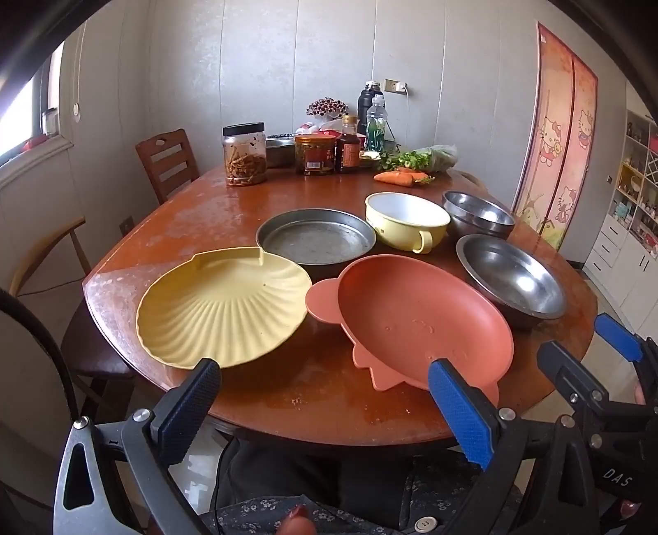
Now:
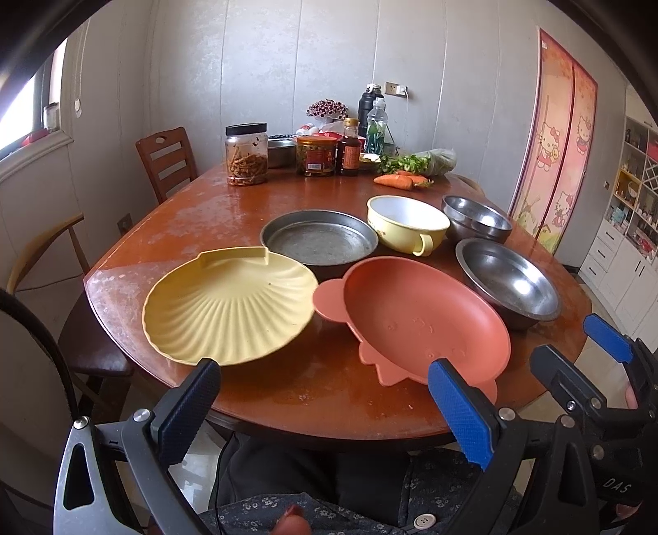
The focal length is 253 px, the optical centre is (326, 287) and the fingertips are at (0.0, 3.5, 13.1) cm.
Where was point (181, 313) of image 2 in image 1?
[175, 315]
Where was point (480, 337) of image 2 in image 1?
[482, 337]
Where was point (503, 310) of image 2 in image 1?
[506, 309]
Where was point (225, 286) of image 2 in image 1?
[220, 288]
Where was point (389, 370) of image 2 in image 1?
[383, 374]
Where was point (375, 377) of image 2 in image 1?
[369, 381]
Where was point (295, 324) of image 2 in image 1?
[288, 325]
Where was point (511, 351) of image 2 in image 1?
[515, 351]
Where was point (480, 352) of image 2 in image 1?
[483, 353]
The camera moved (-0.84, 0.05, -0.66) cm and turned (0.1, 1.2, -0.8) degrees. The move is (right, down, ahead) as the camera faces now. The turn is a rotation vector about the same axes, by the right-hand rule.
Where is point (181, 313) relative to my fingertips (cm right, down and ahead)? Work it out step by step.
Same point in image 1: (175, 315)
Lens distortion: too large to triangulate
Depth by eye ≈ 20.4 cm
Right of the camera ≈ -13.3 cm
Down from the camera ≈ 2.3 cm
From the fingertips = (right, down, depth) − fingertips = (-13.3, 2.3, 20.4) − (0.0, 3.5, 13.1) = (-13.3, -1.2, 7.3) cm
If I closed now, would that point be between the fingertips? no
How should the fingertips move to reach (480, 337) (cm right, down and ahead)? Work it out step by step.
Same point in image 1: (482, 337)
Lens distortion: too large to triangulate
Depth by eye ≈ 19.6 cm
Right of the camera ≈ 13.9 cm
Down from the camera ≈ 4.5 cm
From the fingertips = (right, down, depth) − fingertips = (13.9, 4.5, 19.6) − (0.0, 3.5, 13.1) = (13.9, 1.0, 6.5) cm
If I closed now, would that point be between the fingertips? no
